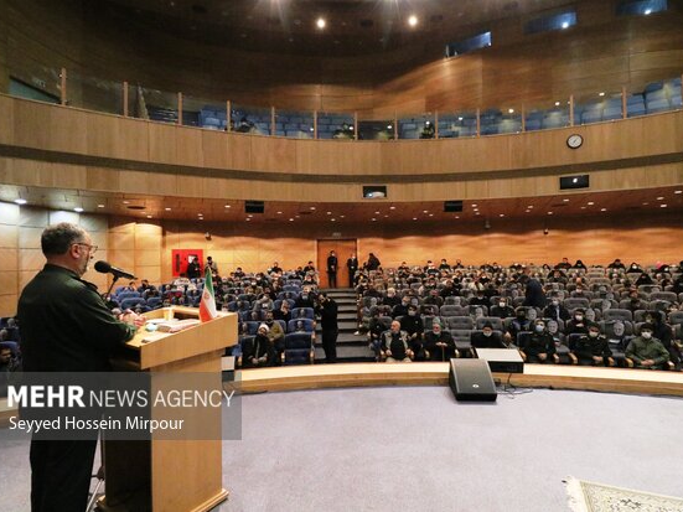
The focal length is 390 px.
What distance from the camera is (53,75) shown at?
8795 mm

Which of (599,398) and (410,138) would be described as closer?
(599,398)

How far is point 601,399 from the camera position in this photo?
10.9 ft

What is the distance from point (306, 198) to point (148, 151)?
4054 mm

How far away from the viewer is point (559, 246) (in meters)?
13.6

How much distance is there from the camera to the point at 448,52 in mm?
14606

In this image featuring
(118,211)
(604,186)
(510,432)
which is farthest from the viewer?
(118,211)

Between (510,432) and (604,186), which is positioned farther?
(604,186)

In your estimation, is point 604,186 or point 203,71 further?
point 203,71

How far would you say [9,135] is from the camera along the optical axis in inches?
298

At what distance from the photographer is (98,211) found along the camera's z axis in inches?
457

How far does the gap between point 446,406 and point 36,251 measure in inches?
451

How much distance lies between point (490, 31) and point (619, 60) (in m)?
4.28

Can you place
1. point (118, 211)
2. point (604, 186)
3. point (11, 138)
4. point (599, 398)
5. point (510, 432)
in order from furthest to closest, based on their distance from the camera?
point (118, 211) → point (604, 186) → point (11, 138) → point (599, 398) → point (510, 432)

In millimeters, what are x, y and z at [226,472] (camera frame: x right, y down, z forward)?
(-670, 1265, 2281)

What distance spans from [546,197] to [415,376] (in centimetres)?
885

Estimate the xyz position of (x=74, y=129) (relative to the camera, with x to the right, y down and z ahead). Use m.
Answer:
(-5.63, -2.68, 8.35)

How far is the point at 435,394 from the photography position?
3490 millimetres

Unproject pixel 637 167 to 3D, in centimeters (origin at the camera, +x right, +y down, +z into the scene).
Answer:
(731, -217, 938)

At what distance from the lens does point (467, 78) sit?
14045 millimetres

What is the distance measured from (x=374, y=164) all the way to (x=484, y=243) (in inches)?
232

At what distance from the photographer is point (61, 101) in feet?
27.7

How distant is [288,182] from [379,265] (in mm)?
5180
